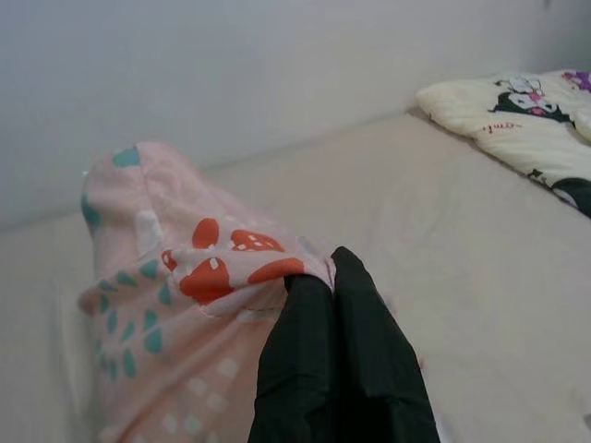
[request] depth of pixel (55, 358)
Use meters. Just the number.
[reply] 0.554
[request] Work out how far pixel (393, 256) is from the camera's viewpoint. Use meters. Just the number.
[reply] 0.659
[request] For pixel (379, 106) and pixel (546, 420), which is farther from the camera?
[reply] pixel (379, 106)
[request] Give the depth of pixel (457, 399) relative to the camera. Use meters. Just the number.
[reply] 0.483
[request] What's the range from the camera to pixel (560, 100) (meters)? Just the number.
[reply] 0.991
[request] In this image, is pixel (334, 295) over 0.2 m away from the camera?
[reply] nope
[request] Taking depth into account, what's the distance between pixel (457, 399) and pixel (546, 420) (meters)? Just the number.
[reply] 0.105
